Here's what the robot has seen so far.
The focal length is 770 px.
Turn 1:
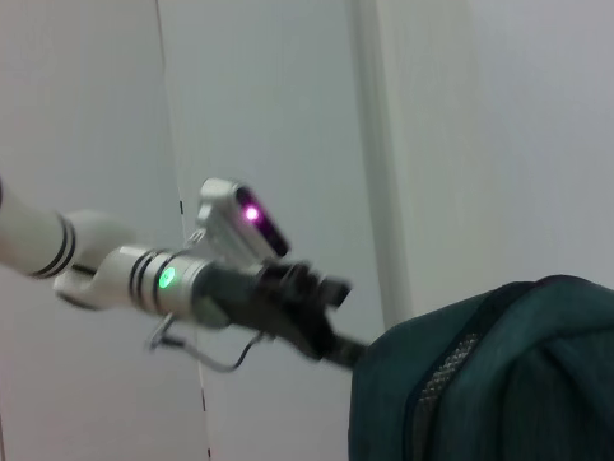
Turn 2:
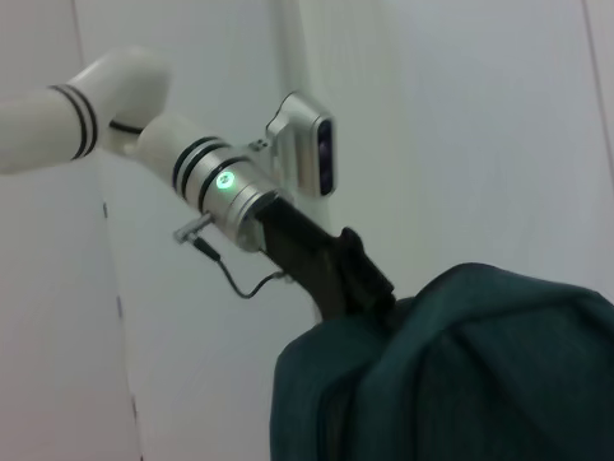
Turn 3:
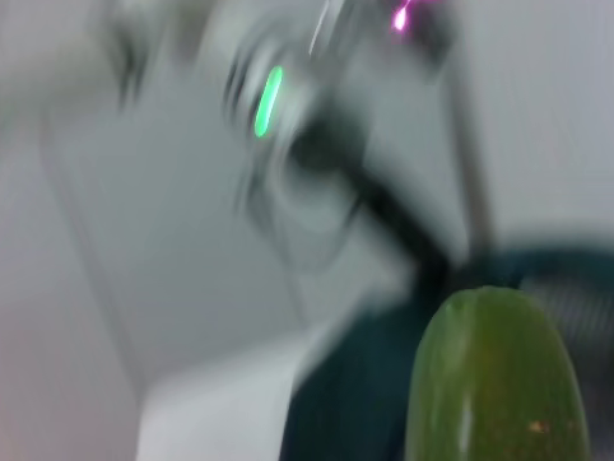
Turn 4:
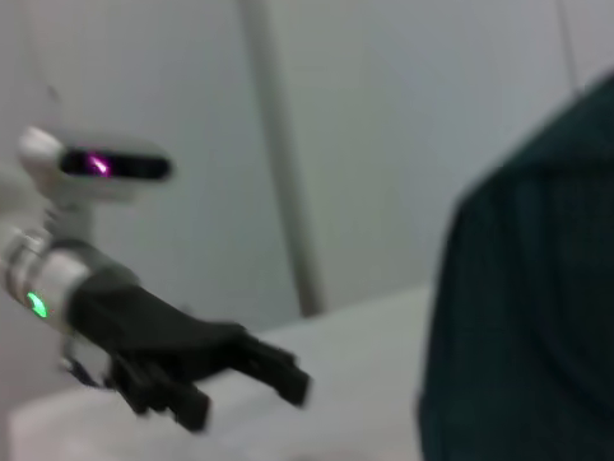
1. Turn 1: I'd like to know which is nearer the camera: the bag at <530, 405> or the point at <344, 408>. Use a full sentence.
Between the bag at <530, 405> and the point at <344, 408>, the one closer to the camera is the bag at <530, 405>.
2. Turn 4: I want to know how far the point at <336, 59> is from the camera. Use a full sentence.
Relative to the camera, the point at <336, 59> sits at a depth of 3.7 feet.
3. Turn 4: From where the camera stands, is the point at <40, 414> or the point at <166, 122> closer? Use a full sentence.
Between the point at <40, 414> and the point at <166, 122>, the lens is nearest to the point at <40, 414>.
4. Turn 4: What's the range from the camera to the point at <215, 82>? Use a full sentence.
The distance between the lens and the point at <215, 82> is 4.7 feet.
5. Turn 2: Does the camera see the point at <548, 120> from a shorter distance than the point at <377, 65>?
yes
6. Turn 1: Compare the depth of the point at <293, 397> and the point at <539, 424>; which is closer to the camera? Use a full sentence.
Between the point at <539, 424> and the point at <293, 397>, the nearer to the camera turns out to be the point at <539, 424>.
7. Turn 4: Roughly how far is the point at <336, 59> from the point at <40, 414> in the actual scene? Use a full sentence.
Going straight from the point at <336, 59> to the point at <40, 414> covers 2.2 feet.
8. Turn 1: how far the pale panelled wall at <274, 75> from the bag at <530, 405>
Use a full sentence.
From the pale panelled wall at <274, 75> to the bag at <530, 405> it is 3.8 feet.
